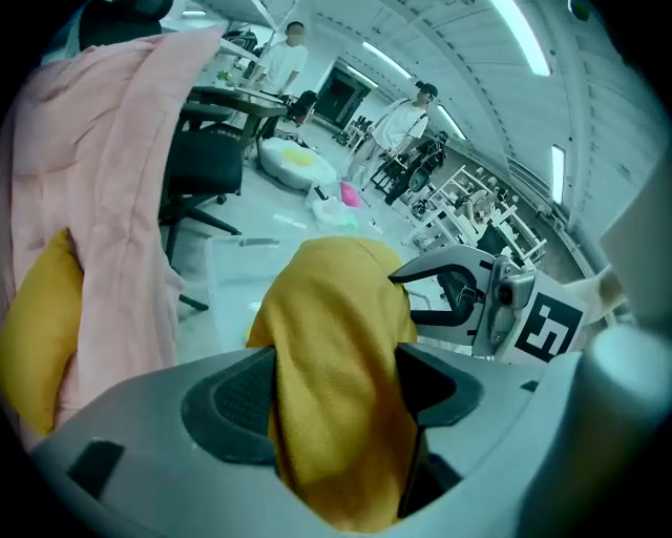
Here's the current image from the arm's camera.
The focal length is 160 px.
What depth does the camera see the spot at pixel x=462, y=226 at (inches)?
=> 64.0 in
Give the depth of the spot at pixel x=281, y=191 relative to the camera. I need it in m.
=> 1.332 m
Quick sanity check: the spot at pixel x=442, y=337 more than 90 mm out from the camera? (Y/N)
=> Y
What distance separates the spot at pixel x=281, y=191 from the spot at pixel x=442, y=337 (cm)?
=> 155.6 cm
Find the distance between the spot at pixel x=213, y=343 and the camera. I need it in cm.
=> 51.9 cm
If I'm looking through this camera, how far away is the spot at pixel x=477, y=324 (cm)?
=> 12.6 cm
